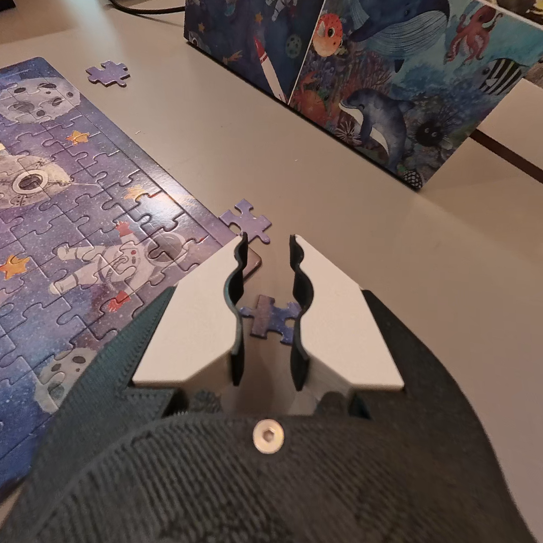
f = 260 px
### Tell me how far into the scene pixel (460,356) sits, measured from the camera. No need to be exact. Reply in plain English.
Depth: 7 inches.

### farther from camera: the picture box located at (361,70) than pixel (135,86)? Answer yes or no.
no

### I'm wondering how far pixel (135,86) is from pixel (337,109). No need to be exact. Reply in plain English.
Roughly 8 inches.

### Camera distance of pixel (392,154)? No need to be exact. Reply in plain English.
Approximately 9 inches.

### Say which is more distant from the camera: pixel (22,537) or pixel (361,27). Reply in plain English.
Pixel (361,27) is more distant.

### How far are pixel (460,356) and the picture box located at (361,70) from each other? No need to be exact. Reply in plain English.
Close to 9 inches.

